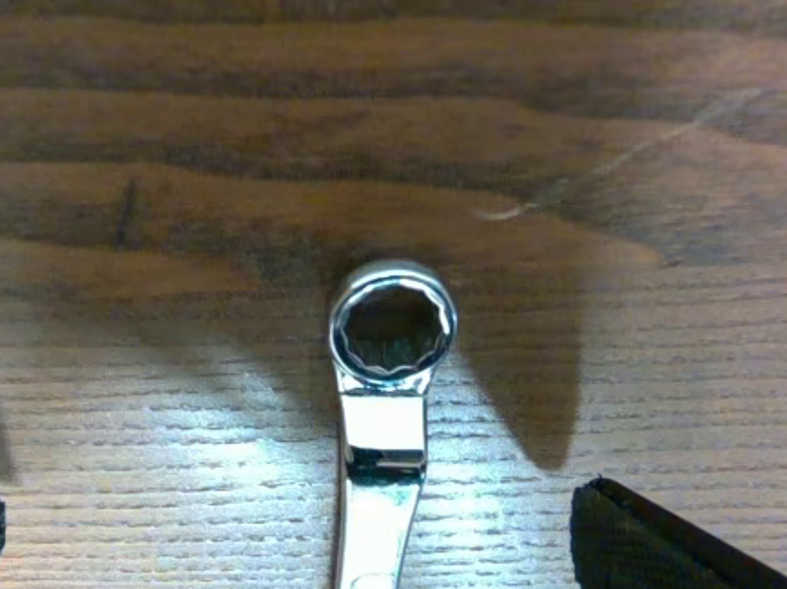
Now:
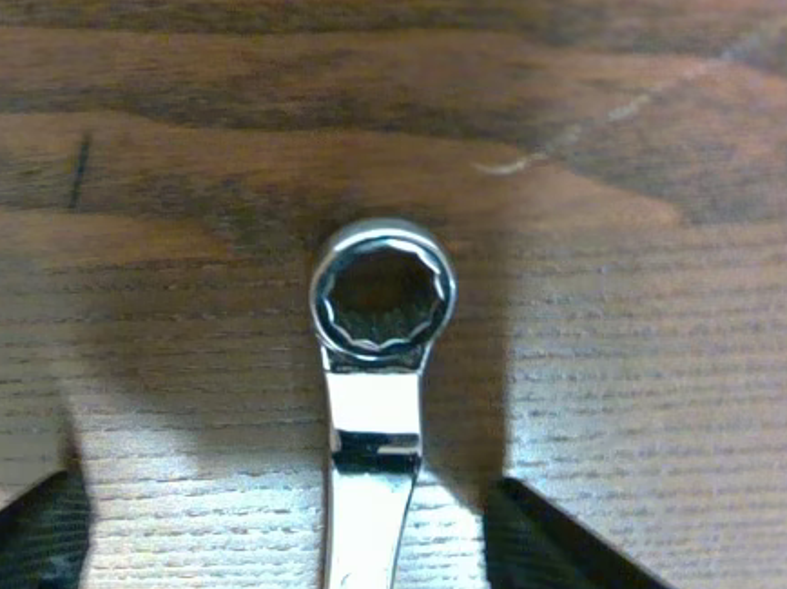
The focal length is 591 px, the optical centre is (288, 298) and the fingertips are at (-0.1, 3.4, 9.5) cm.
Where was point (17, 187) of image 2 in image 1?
[70, 226]
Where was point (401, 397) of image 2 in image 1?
[408, 418]
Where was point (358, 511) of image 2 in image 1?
[366, 521]
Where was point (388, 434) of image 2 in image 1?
[396, 450]
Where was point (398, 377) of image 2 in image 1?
[405, 400]
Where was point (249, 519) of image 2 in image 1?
[265, 527]
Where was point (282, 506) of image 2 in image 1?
[296, 515]
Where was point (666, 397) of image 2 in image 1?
[649, 420]
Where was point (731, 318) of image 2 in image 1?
[706, 349]
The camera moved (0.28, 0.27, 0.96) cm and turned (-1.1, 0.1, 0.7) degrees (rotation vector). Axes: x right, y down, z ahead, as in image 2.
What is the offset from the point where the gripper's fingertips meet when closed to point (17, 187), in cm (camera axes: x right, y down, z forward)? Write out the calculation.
Same point in image 1: (70, 226)
Lens distortion: small
Corrected for the turn = (70, 226) rotated by (1.1, -0.1, -0.7) degrees = (67, 217)
Disparity in x = 67 - 17 = 50 px
Pixels from centre = 67 - 288 = -221 px
Depth = (focal length * move right - pixels from centre * move ahead) / disparity = (591 * 0.28 - (-221) * 0.96) / 50 = (165.48 - (-212.16)) / 50 = 377.64 / 50 = 7.6 cm
Right of the camera = (x - centre x) * depth / focal length = (17 - 288) * 7.6 / 591 = -3.5 cm
Down from the camera = (y - centre y) * depth / focal length = (187 - 298) * 7.6 / 591 = -1.4 cm
From the fingertips = (right, down, depth) - fingertips = (-3.5, -1.4, 7.6) - (-0.1, 3.4, 9.5) = (-3.4, -4.8, -1.9) cm
Between the fingers? no
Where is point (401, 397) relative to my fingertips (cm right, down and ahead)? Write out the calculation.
Same point in image 1: (408, 418)
Lens distortion: small
Corrected for the turn = (408, 418) rotated by (1.1, -0.1, -0.7) degrees = (408, 405)
Disparity in y = 405 - 397 = 8 px, too small to triangulate
Estimated depth ~ 7.9 cm
Right of the camera = (x - centre x) * depth / focal length = (401 - 288) * 7.9 / 591 = 1.5 cm
Down from the camera = (y - centre y) * depth / focal length = (397 - 298) * 7.9 / 591 = 1.3 cm
From the fingertips = (right, down, depth) - fingertips = (1.5, 1.3, 7.9) - (-0.1, 3.4, 9.5) = (1.6, -2.1, -1.6) cm
Between the fingers? no
